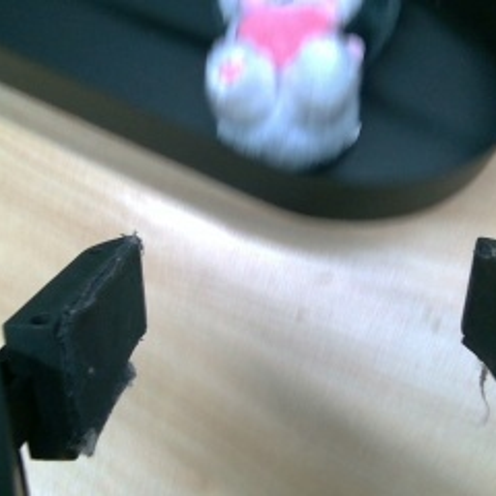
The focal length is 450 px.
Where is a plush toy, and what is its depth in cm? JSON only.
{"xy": [286, 58], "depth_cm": 14.7}
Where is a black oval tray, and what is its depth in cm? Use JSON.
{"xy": [112, 65], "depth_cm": 20.1}
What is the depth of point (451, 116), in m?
0.195
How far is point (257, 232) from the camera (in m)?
0.170
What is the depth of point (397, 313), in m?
0.158
